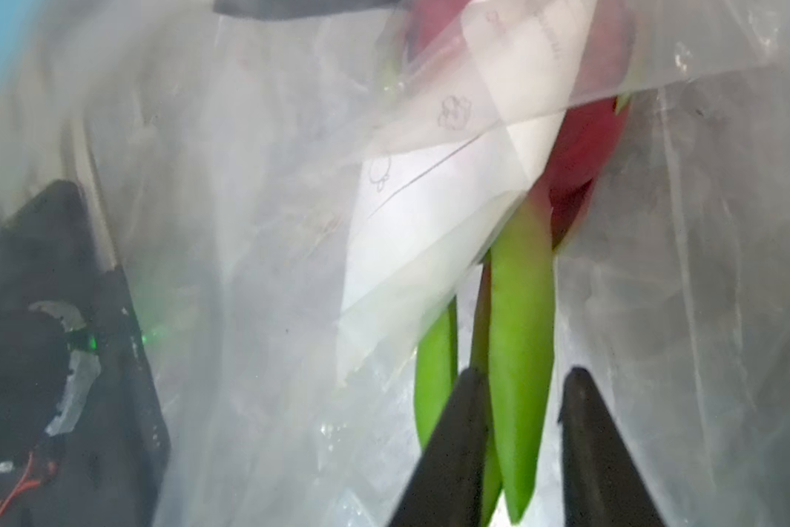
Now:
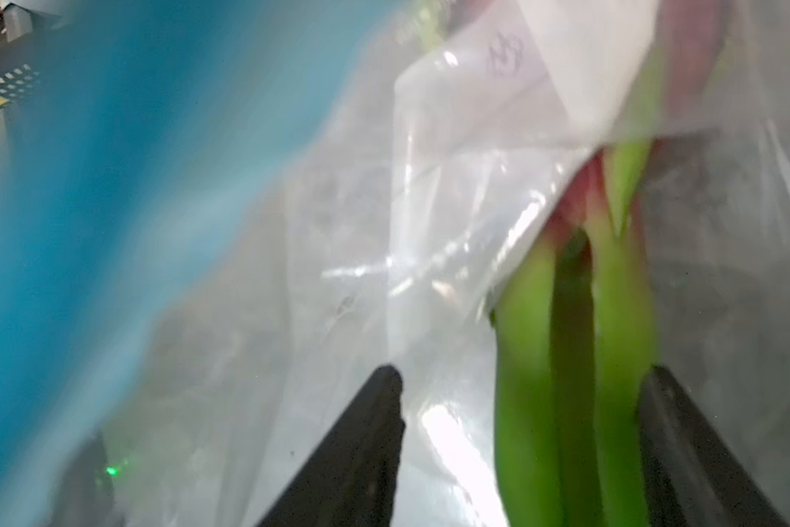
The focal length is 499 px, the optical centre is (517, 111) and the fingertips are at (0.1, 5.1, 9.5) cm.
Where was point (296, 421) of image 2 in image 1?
[290, 308]
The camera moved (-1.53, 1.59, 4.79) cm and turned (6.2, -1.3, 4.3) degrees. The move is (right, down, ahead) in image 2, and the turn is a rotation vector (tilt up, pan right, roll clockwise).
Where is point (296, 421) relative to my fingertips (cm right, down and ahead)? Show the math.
Match in image 1: (290, 308)
Lens distortion: small, but non-square pixels can throw off triangulation
Estimated depth ≈ 18.5 cm
Right of the camera ≈ -8.2 cm
Down from the camera ≈ 10.7 cm
Offset = (right, down, depth) − fingertips = (-8.2, 10.7, 18.5) − (0.1, 5.1, 9.5) = (-8.3, 5.6, 9.0) cm
If I closed now, would that point be between the fingertips? no
